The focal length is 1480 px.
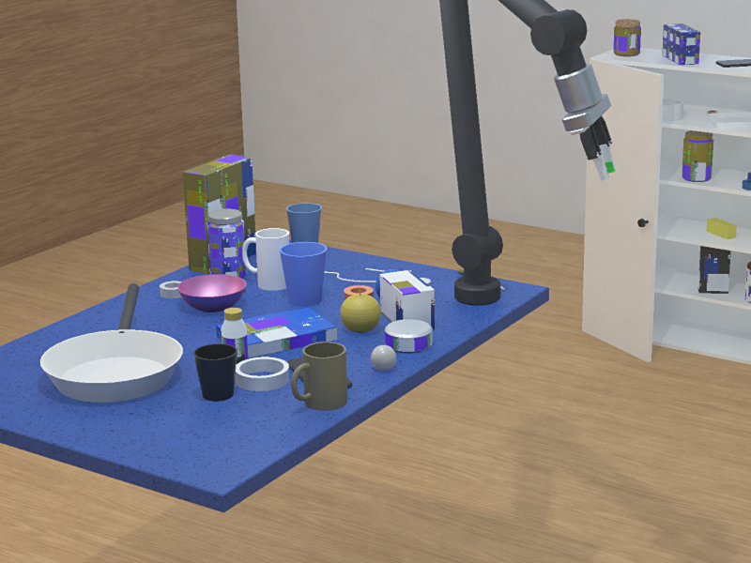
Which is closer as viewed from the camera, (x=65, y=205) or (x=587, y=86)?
(x=587, y=86)

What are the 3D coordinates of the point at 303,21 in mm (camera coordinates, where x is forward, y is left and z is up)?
(6275, 304, 1101)

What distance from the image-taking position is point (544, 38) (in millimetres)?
2538

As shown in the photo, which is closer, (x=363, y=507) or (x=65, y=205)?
(x=363, y=507)

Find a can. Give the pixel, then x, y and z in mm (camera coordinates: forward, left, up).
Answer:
(408, 336), at (2614, -59, -97)

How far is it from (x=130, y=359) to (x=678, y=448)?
1.88 meters

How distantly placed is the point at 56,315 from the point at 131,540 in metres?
1.65

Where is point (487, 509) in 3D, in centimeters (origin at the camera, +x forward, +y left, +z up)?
(369.2, -27.9, -56.6)

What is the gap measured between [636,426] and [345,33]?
263.6 centimetres

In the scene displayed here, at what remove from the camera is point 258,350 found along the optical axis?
8.613 feet

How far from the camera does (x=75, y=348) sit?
2602 millimetres

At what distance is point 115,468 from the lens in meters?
2.24

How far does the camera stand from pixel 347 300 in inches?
106.57

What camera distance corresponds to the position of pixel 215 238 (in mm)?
2977

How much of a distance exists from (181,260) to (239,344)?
10.186 ft

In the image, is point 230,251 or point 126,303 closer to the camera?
point 126,303

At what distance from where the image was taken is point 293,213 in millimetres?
3124

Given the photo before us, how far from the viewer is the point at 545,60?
5681 mm
